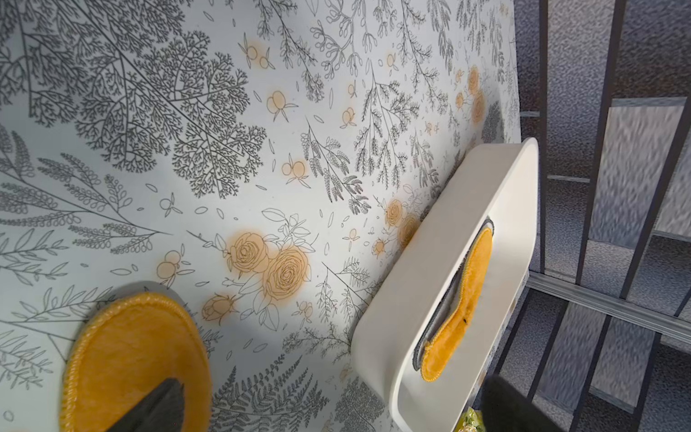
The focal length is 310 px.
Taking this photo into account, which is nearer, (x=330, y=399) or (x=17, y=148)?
(x=17, y=148)

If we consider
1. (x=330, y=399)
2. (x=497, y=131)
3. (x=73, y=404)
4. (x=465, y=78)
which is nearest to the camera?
(x=73, y=404)

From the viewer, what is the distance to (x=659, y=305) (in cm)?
76.9

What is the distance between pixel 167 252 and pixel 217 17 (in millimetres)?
125

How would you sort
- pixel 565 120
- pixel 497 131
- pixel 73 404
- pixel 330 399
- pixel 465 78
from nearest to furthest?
pixel 73 404, pixel 330 399, pixel 465 78, pixel 497 131, pixel 565 120

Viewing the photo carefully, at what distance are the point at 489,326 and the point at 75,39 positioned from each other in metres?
0.543

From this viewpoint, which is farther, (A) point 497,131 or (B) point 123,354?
(A) point 497,131

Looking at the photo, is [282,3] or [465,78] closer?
[282,3]

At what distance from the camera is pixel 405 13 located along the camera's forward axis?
0.274m

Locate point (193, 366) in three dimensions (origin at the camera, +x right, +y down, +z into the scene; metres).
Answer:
(-0.097, 0.089, 0.189)

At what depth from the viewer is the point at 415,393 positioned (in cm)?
45.2

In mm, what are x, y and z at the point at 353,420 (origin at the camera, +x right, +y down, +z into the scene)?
(8, 228, 367)

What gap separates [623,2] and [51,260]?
61.8cm

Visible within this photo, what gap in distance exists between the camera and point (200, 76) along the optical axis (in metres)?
0.163

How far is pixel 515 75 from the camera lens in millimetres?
485

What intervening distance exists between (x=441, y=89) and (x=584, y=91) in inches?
12.75

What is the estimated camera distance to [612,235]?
2.282ft

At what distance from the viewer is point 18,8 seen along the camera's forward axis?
11.0 centimetres

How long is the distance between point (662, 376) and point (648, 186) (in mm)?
460

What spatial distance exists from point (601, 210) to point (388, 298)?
59.8 cm

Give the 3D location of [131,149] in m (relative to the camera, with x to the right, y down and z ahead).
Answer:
(-0.107, -0.031, 0.147)

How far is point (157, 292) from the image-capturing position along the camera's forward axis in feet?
0.561

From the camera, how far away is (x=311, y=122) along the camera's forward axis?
8.86 inches
